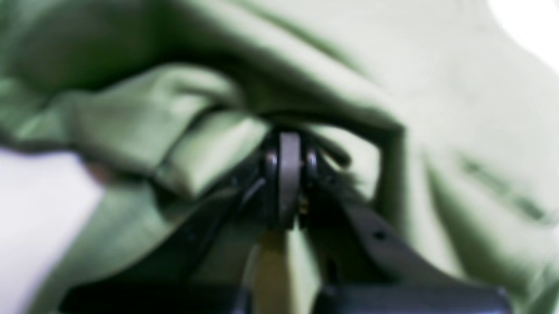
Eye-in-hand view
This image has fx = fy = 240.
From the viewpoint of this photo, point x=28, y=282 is 3 inches away.
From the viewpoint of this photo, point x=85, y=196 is 4 inches away.
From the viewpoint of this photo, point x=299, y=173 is 4 inches away.
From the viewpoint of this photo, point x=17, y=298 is 3 inches away.
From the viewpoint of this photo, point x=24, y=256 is 4 inches away.
